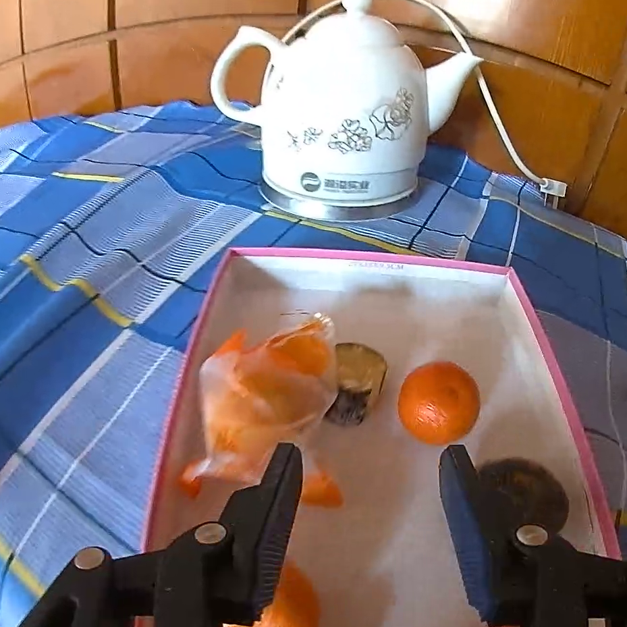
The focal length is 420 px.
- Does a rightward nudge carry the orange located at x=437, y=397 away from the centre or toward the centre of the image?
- away from the centre
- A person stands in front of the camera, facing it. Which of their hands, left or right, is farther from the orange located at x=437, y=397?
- right
